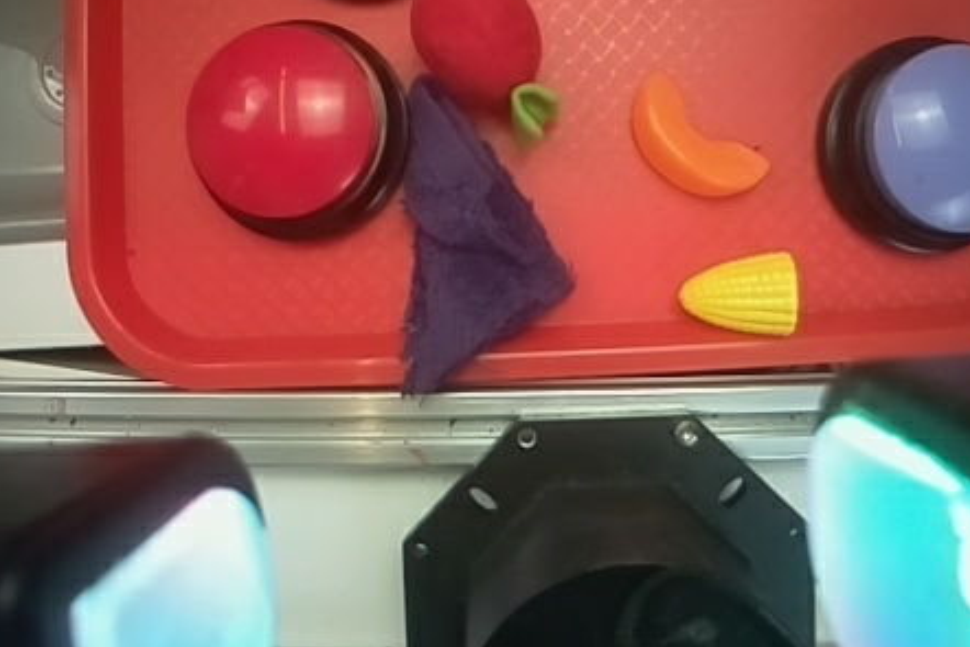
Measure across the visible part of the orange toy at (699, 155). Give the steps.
Real size ≈ 5.7 cm
Edge pixels: (632, 100), (743, 192)
Size in the image = √((743 - 632)² + (192 - 100)²) = 144 px
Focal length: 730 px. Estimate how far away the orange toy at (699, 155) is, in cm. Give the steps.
Depth = focal length × real size / size in the image = 730 × 5.7 / 144 = 28.9 cm
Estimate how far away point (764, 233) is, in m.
0.292
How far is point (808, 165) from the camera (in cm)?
29.3
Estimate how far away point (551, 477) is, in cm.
27.1
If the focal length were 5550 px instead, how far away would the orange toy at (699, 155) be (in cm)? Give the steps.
Depth = focal length × real size / size in the image = 5550 × 5.7 / 144 = 219.7 cm
